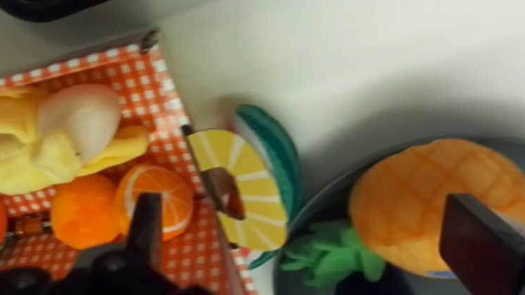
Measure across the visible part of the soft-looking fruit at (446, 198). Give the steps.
Physical size: about 9.1 cm
Edge pixels: (370, 248), (508, 159)
Size in the image = sqrt((508 - 370)^2 + (248 - 159)^2) = 164 px
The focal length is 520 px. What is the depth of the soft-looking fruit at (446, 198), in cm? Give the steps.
Distance = focal length * physical size / size in the image = 520 * 9.1 / 164 = 28.9 cm
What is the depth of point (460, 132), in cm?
35.8
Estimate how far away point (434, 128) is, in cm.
35.9
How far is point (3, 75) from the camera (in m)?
0.380
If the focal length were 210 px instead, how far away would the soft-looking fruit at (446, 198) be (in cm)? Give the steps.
Distance = focal length * physical size / size in the image = 210 * 9.1 / 164 = 11.7 cm
